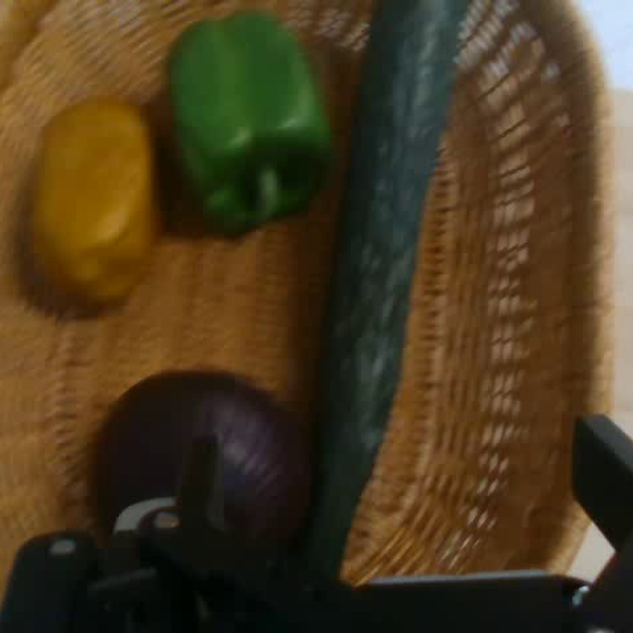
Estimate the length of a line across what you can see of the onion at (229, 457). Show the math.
Physical size ≈ 7.6 cm
Endpoints: (97, 447), (309, 464)
Size in pixels = √((309 - 97)² + (464 - 447)²) = 213 px
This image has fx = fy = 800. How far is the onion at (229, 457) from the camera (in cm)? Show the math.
Depth = focal length × physical size / size in pixels = 800 × 7.6 / 213 = 28.5 cm
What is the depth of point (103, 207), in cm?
31.3
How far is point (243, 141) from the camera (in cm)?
31.5
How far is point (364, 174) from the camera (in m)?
0.315
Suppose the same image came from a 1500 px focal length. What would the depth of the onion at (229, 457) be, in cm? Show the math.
Depth = focal length × physical size / size in pixels = 1500 × 7.6 / 213 = 53.5 cm
